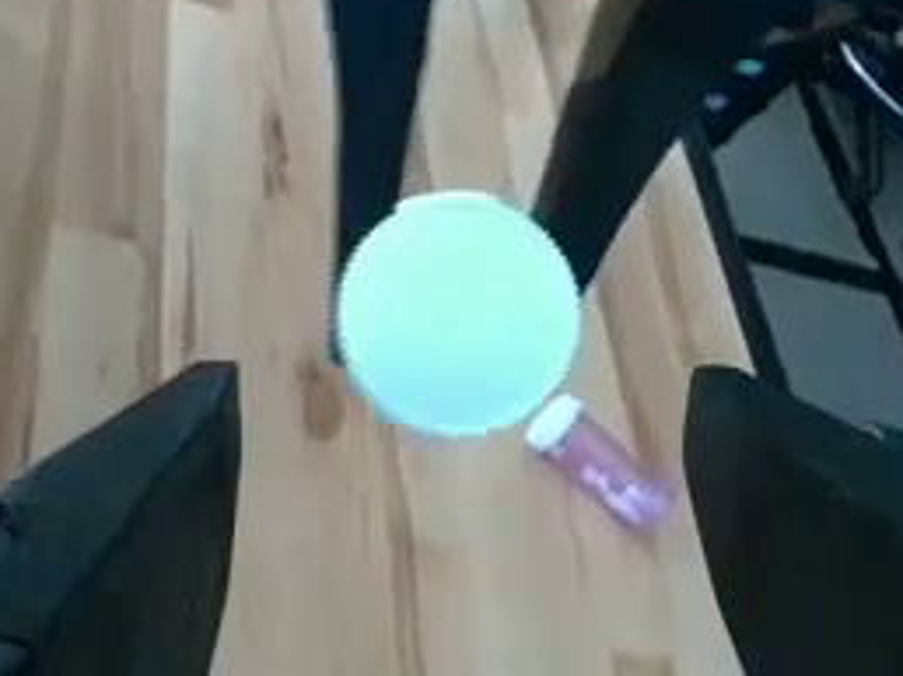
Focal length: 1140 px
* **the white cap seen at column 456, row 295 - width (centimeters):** 2.6
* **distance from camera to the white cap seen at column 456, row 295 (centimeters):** 12.1
